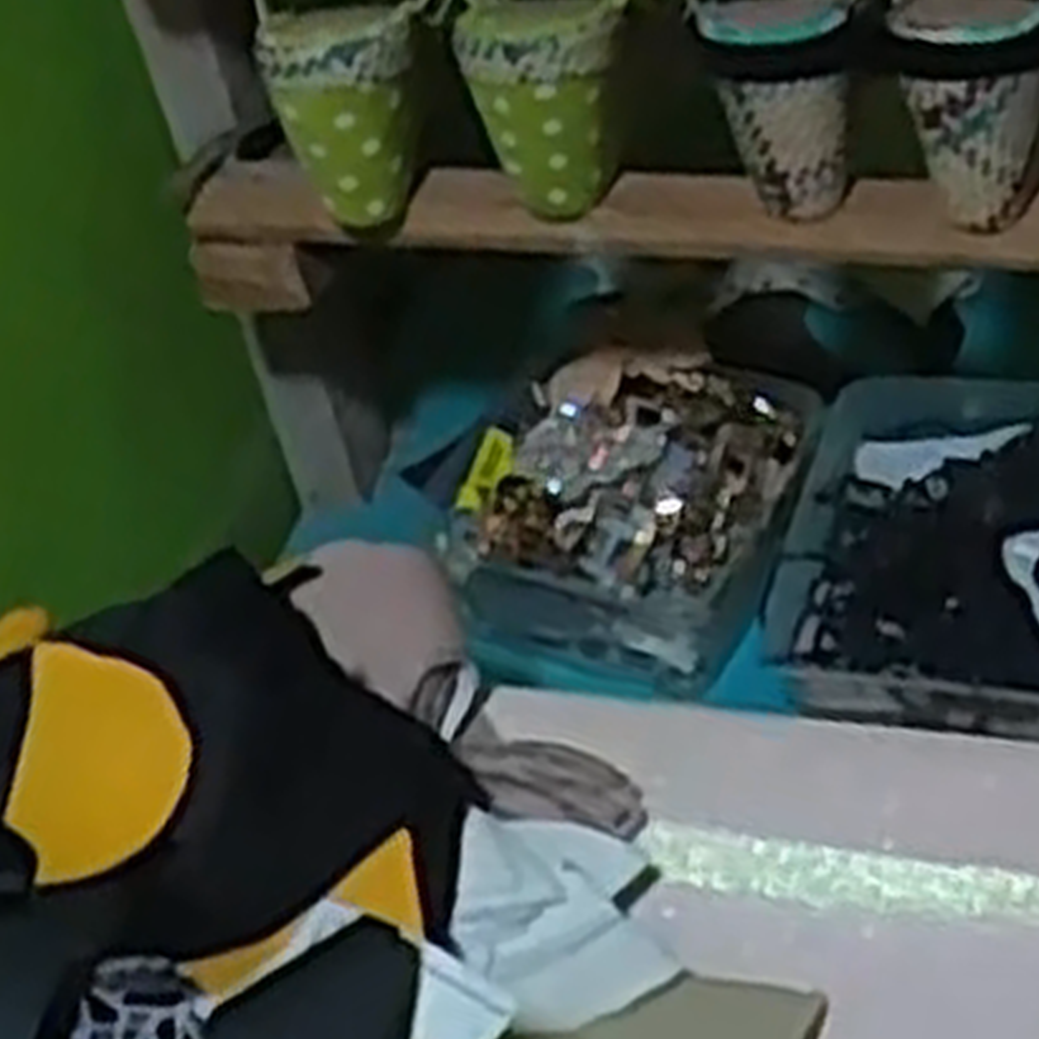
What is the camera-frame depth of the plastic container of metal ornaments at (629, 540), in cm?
96.9
